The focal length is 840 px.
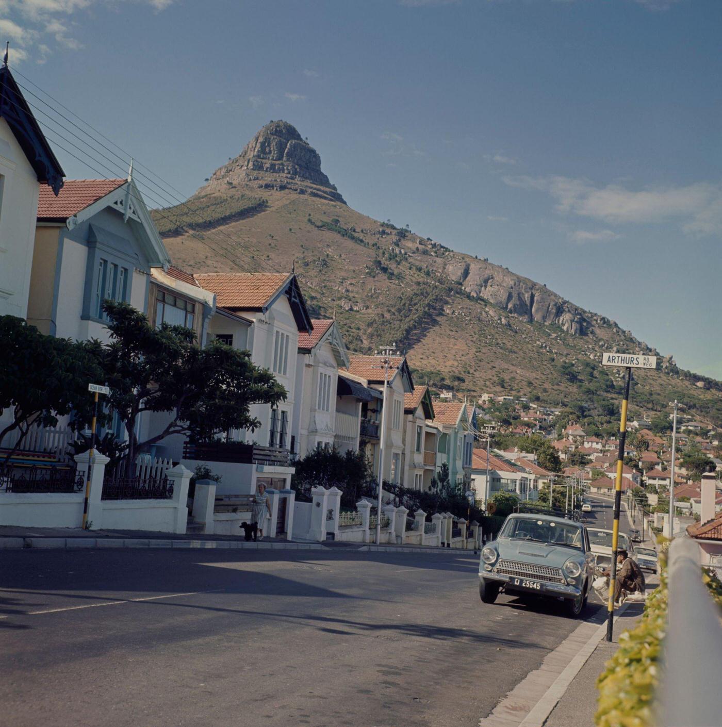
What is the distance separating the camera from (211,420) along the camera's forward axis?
81.9 feet

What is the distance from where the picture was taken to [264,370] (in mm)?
26219

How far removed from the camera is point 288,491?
31.8 meters

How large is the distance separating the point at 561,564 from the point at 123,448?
13.7 meters

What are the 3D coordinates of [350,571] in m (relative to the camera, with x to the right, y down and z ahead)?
(-0.23, 4.82, 19.50)

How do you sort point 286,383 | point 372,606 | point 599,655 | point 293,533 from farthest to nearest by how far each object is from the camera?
1. point 286,383
2. point 293,533
3. point 372,606
4. point 599,655

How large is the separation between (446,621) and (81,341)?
12493 mm

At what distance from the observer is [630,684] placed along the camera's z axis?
2840 millimetres

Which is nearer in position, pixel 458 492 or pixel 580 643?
pixel 580 643

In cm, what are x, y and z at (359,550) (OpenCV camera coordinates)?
(-5, 714, 3206)

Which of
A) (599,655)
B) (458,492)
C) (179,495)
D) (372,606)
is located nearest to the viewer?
(599,655)

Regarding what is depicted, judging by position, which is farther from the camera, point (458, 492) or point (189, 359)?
point (458, 492)

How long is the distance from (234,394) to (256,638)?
16.1 metres

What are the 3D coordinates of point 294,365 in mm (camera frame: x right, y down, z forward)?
(-3231, 112, 40594)

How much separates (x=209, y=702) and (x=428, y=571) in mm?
16723

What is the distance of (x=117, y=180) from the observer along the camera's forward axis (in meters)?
27.3

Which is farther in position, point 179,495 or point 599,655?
point 179,495

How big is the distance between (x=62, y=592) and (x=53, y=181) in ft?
52.4

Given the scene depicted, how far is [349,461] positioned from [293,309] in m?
7.78

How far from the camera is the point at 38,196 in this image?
935 inches

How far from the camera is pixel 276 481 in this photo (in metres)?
33.9

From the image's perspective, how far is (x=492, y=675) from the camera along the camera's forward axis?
9391mm

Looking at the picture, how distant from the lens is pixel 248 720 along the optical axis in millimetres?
6328
